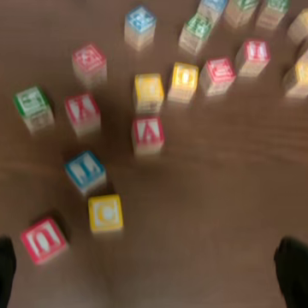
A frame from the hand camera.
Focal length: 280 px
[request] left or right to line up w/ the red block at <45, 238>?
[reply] left
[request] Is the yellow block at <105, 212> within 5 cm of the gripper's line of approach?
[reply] nope
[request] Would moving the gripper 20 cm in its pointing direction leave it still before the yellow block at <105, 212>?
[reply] nope
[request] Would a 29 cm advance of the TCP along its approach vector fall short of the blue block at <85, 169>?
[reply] nope
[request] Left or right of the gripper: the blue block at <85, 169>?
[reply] left
